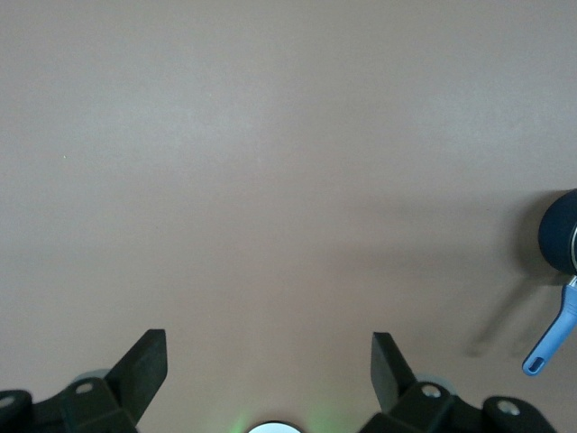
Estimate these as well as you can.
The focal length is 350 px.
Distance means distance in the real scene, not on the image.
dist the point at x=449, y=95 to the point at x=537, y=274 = 37 cm
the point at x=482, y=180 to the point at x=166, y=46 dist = 59 cm
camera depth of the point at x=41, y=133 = 61 cm
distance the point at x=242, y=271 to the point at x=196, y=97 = 32 cm
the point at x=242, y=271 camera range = 65 cm
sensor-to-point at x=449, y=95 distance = 59 cm
